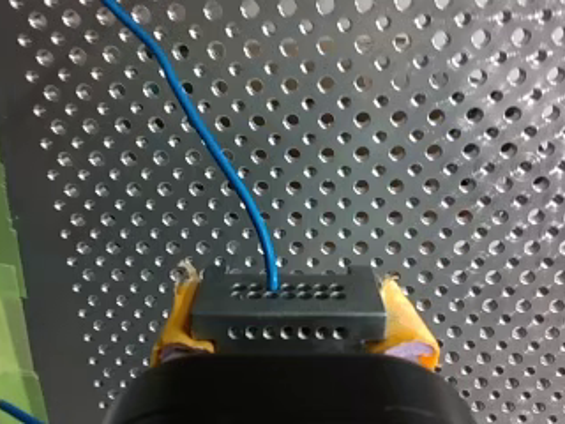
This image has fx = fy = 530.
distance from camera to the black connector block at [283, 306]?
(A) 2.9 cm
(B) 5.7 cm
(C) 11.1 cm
C
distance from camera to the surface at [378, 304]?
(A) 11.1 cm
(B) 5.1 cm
A
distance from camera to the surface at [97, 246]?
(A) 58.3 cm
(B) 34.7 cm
B
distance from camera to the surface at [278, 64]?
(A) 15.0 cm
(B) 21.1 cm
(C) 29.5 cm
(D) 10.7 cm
C
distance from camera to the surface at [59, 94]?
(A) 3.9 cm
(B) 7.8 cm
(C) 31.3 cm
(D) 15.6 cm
C
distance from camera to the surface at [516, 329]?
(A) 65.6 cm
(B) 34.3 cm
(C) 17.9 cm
B
